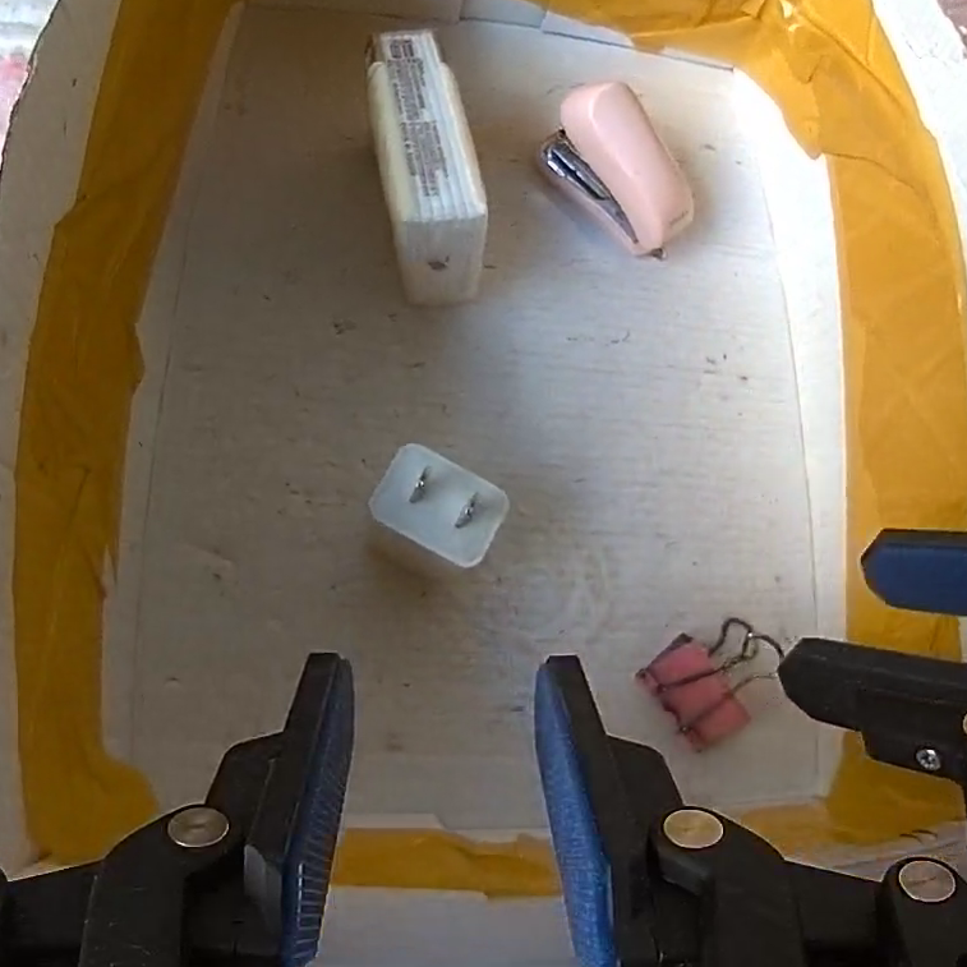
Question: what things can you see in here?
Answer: there's a pink stapler, a white plug adapter, a whitish rectangular block with printed text, and some pinkish-red binder clips in a white box with yellow tape.

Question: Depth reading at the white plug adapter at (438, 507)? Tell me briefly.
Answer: 0.191 m.

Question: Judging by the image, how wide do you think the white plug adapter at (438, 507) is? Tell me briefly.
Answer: That'd be about 0.031 m.

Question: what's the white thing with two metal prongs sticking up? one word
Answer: plug

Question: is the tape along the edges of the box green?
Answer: no, it's yellow-orange

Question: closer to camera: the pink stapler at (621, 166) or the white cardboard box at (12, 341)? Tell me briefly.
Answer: the white cardboard box

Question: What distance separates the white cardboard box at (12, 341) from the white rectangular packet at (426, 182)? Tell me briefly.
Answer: Just about 0.118 m.

